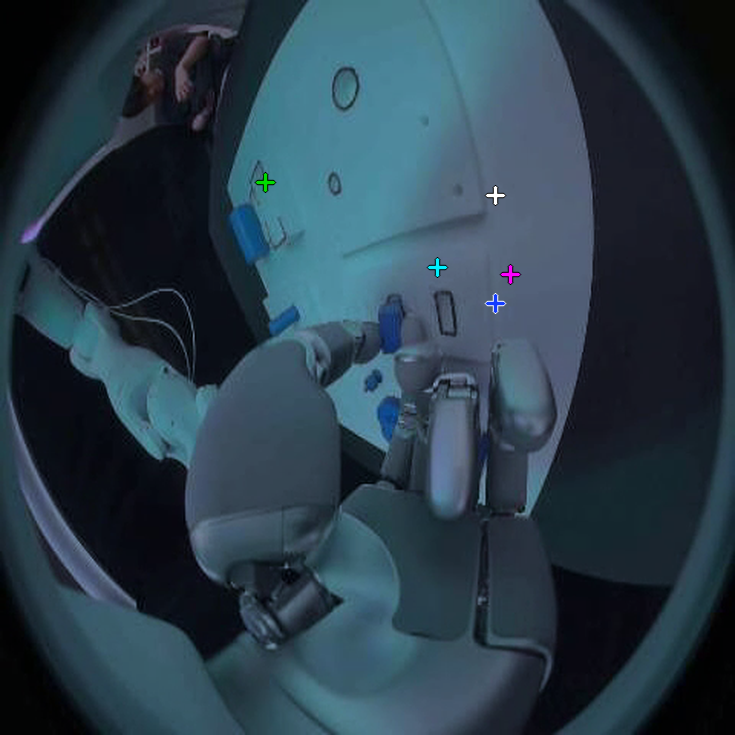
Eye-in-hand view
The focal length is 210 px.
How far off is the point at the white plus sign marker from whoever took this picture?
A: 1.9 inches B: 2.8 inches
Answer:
B
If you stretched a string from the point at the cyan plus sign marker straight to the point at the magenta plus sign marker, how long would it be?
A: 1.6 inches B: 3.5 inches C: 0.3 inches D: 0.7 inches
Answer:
A
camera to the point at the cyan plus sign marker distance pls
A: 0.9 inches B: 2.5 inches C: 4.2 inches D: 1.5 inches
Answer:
C
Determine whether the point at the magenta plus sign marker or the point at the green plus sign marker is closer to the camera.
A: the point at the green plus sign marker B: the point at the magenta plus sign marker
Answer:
B
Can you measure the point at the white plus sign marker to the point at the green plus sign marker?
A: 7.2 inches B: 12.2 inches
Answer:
A
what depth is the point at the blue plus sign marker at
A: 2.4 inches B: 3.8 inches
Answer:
B
